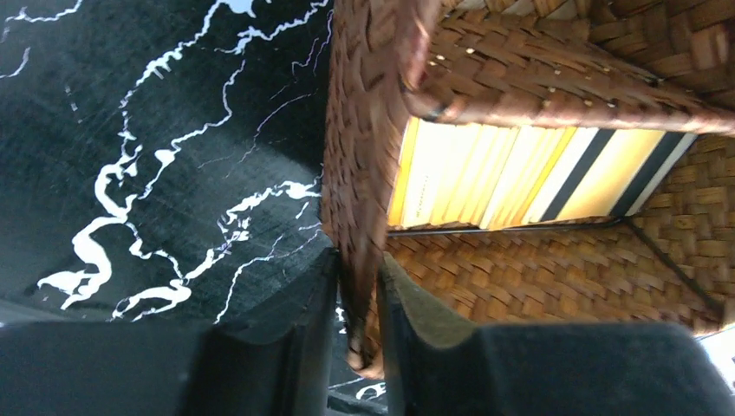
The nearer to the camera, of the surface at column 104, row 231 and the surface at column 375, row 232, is the surface at column 375, row 232.
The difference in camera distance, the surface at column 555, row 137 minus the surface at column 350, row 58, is 6.5 centimeters.
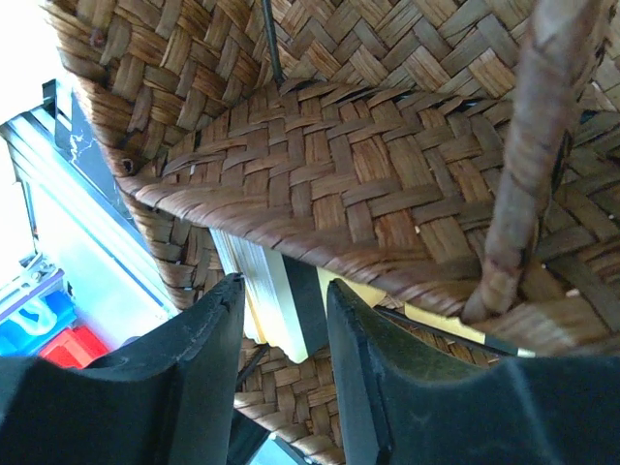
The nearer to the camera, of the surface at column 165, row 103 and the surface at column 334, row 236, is the surface at column 334, row 236.
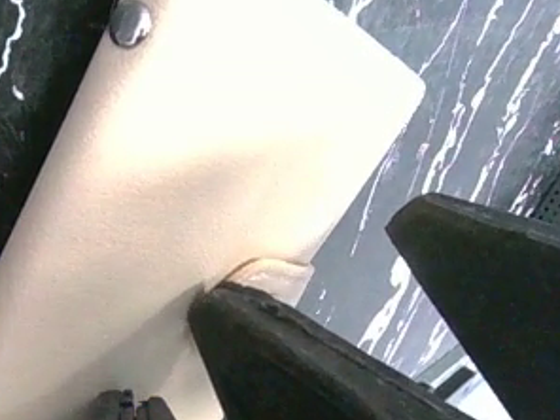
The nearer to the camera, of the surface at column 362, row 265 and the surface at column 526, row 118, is the surface at column 362, row 265.
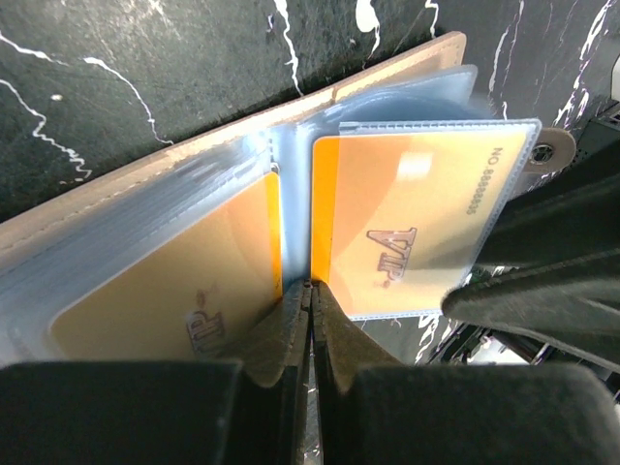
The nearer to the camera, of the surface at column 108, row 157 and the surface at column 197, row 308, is the surface at column 108, row 157.
